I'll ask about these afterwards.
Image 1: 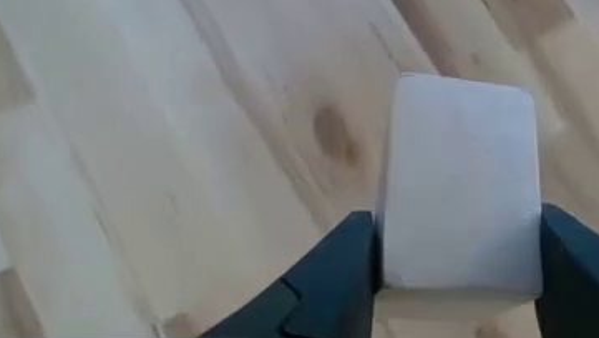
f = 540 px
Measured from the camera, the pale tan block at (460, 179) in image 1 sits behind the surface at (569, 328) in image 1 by 2.9 cm.
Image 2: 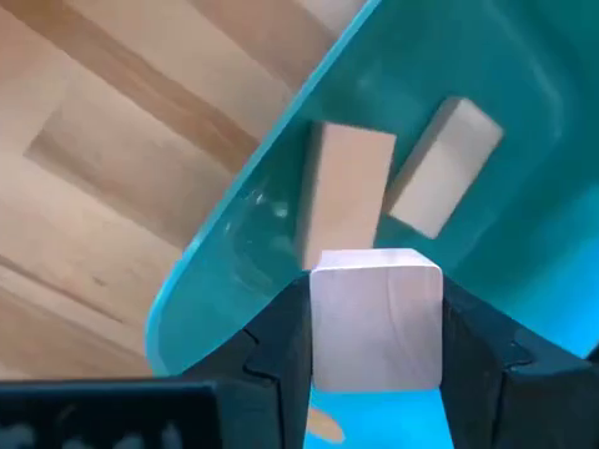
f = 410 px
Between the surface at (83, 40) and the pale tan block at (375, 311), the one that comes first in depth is the pale tan block at (375, 311).
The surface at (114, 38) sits 16.1 cm from the camera.
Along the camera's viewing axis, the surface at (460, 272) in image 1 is 9.8 cm out.
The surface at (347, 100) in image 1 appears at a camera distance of 27.8 cm.
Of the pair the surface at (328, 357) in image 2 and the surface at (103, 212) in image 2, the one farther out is the surface at (103, 212) in image 2.
